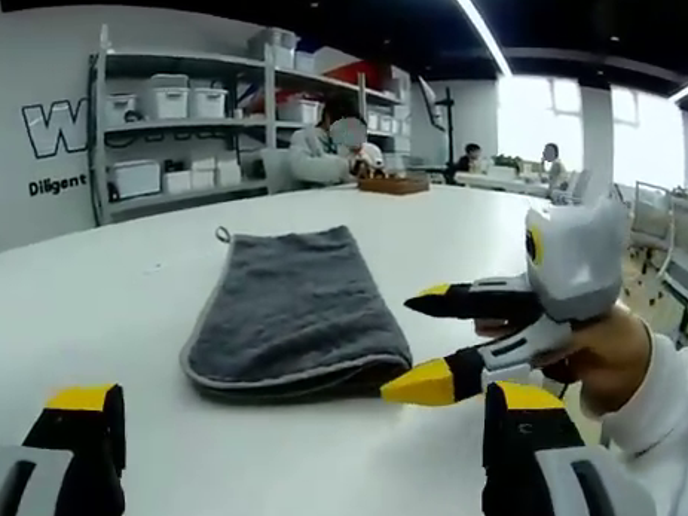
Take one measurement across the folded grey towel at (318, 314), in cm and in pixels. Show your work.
Real span ~ 20.0 cm
Edge pixels: (197, 323), (388, 309)
Span in pixels = sqrt((388 - 197)**2 + (323 - 309)**2) = 192 px
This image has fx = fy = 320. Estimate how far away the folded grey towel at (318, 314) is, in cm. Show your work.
Distance from the camera = focal length * real span / span in pixels = 320 * 20.0 / 192 = 33.3 cm
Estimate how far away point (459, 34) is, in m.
3.558
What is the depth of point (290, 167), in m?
1.854
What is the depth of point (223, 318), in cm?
32.4
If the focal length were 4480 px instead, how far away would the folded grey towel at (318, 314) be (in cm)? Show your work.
Distance from the camera = focal length * real span / span in pixels = 4480 * 20.0 / 192 = 466.7 cm
